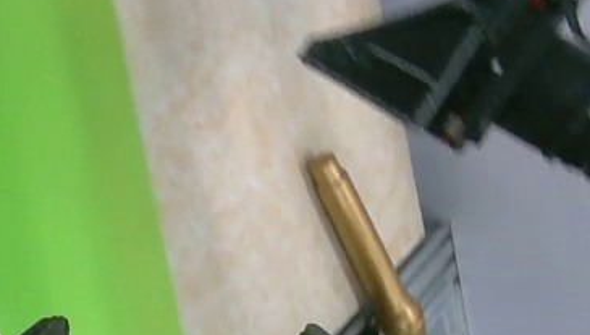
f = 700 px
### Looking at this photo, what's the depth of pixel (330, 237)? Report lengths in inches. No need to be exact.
26 inches.

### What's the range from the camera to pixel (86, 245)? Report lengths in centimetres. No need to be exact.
43 centimetres.

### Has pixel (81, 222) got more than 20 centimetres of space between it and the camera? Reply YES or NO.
YES.

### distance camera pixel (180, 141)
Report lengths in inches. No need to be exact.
20 inches.

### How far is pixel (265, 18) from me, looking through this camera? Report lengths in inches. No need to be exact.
24 inches.

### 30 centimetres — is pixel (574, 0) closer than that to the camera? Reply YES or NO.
NO.

